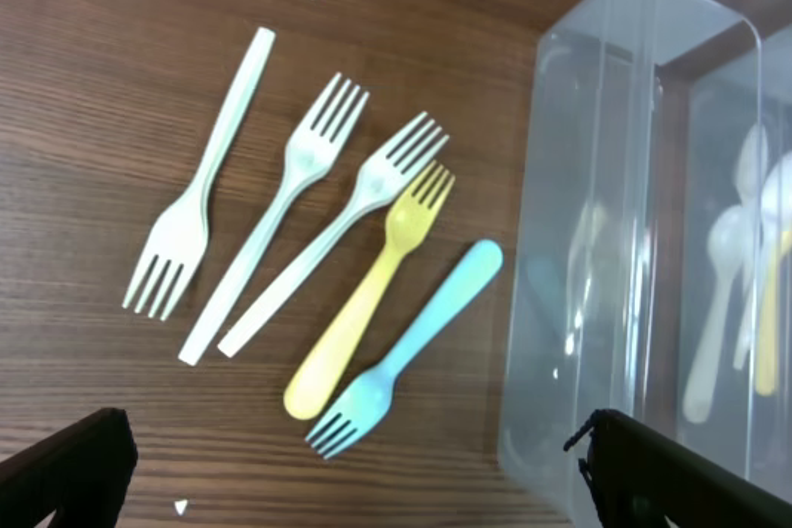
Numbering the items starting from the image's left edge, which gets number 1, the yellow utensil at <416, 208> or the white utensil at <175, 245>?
the white utensil
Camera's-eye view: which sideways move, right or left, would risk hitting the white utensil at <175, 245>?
left
